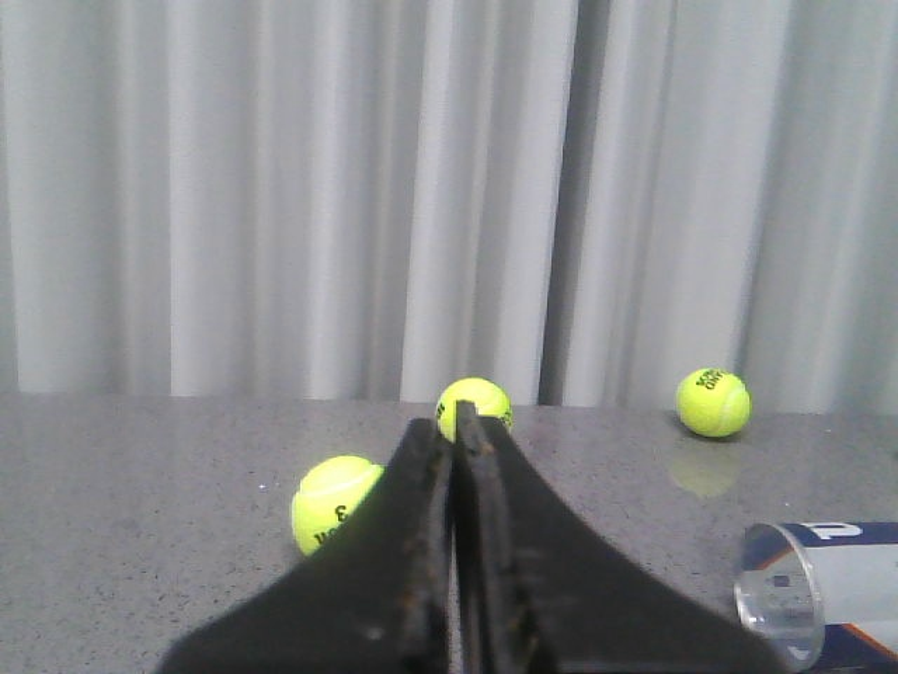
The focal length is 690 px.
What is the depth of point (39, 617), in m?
0.382
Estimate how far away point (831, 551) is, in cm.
36.8
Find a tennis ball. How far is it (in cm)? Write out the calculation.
Position in the image: (338, 483)
Edges: (293, 534), (360, 457)
Span in the image = sqrt((360 - 293)^2 + (534 - 457)^2) = 102 px
Actual span ≈ 6.1 cm
Depth = focal length * actual span / span in the image = 690 * 6.1 / 102 = 41.3 cm
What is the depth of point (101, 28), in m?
0.637
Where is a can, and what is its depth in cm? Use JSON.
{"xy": [815, 590], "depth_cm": 35.4}
